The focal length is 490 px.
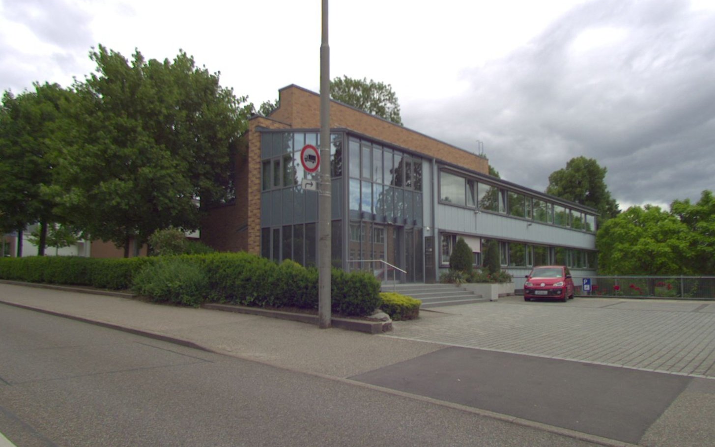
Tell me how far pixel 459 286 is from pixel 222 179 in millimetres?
15743

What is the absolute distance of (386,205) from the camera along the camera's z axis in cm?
2009

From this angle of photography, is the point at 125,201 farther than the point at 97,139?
No

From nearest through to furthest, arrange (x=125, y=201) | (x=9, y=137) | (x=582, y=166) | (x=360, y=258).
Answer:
(x=360, y=258), (x=125, y=201), (x=9, y=137), (x=582, y=166)

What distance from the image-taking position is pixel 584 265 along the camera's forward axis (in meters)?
38.7

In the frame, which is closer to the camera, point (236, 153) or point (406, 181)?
point (406, 181)

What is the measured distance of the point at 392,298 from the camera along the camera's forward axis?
12.4 meters

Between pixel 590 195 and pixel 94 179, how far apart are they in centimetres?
5291

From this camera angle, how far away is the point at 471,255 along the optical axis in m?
21.9

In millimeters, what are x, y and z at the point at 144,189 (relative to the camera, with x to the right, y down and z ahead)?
(-9922, -1532, 22877)

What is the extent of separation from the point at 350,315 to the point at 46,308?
28.8 ft

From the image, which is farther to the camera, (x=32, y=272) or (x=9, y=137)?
(x=9, y=137)

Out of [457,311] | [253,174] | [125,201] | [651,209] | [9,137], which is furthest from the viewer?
[651,209]

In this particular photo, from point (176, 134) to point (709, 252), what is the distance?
40008mm

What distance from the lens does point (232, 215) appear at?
25.9 metres

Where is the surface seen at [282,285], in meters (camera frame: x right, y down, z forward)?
(-1.87, 1.49, 12.14)

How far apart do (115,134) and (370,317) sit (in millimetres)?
15791

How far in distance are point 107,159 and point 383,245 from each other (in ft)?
40.5

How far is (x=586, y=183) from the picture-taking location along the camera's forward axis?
55.5 m

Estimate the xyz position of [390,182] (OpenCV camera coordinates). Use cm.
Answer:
(135, -162, 2028)

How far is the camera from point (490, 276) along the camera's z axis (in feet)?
77.8

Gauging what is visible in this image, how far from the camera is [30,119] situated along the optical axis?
1236 inches

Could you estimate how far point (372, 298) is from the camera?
35.2ft
